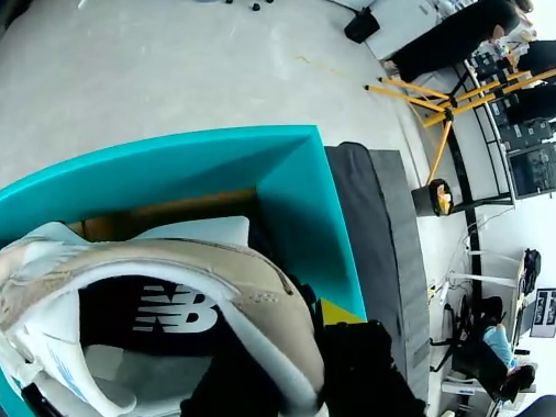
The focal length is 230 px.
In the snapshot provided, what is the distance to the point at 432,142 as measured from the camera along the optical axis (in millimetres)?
1837

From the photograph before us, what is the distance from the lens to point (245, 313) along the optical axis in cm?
6.7

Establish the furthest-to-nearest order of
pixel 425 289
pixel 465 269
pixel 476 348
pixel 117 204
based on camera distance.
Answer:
pixel 465 269, pixel 476 348, pixel 425 289, pixel 117 204

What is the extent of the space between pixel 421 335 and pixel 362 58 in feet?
6.794

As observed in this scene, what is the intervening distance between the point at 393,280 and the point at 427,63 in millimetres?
2076

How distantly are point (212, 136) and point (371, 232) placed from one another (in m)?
0.295

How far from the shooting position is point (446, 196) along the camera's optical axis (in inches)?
52.84

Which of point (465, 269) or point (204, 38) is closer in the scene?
point (204, 38)

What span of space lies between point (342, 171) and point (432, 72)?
84.08 inches

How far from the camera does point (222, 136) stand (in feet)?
0.412

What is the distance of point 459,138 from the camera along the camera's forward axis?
6.009 ft

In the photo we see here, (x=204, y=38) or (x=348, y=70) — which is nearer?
(x=204, y=38)

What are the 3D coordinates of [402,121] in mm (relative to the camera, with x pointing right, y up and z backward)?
(1042, 762, -1664)

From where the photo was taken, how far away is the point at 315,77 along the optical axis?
1.356 metres

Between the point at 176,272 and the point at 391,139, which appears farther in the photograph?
the point at 391,139

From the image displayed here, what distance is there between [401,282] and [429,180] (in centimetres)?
159.7

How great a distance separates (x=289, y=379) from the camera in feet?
0.192

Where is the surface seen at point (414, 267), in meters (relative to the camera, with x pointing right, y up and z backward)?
(0.258, -0.112, -0.373)

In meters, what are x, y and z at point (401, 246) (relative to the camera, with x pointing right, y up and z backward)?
(0.218, -0.067, -0.364)

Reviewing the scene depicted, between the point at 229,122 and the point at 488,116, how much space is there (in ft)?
6.270

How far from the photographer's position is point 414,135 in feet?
5.591

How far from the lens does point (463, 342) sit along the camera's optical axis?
1.236 metres

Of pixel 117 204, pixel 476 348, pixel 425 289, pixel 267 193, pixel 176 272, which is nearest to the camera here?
pixel 176 272
